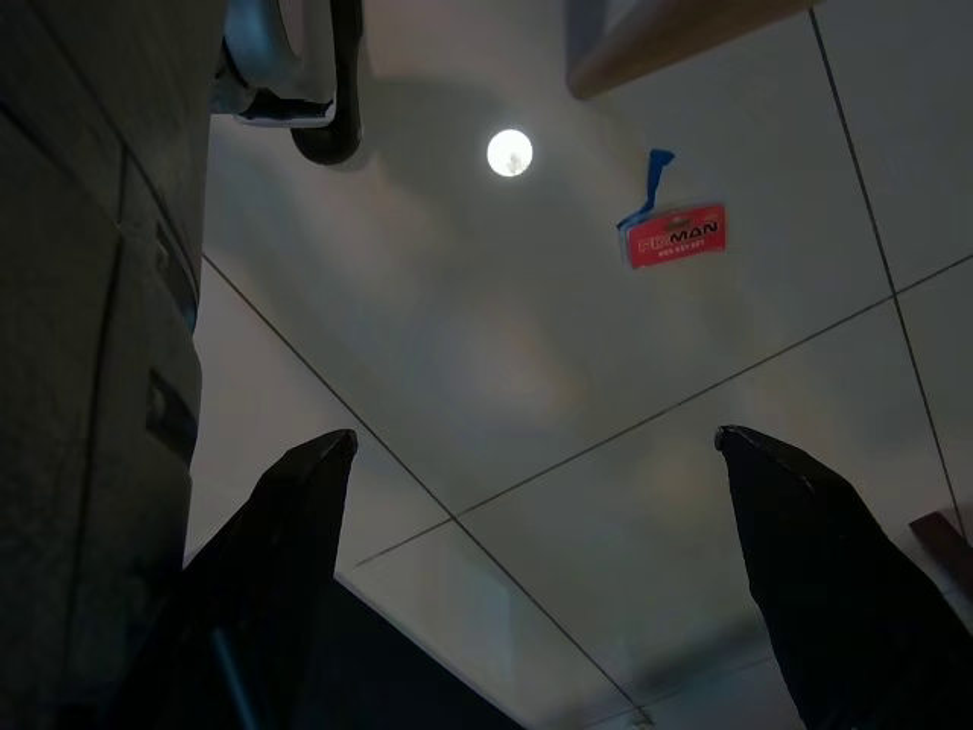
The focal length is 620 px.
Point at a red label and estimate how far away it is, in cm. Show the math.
Pixel: (680, 234)
Endpoints: (628, 245), (723, 225)
Span in the image = sqrt((723 - 628)^2 + (245 - 225)^2) = 97 px
Physical span: about 9.3 cm
Distance from the camera = focal length * physical span / span in the image = 620 * 9.3 / 97 = 59.4 cm
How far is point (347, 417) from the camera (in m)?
0.660
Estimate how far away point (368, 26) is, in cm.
49.5
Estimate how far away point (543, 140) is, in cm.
54.3
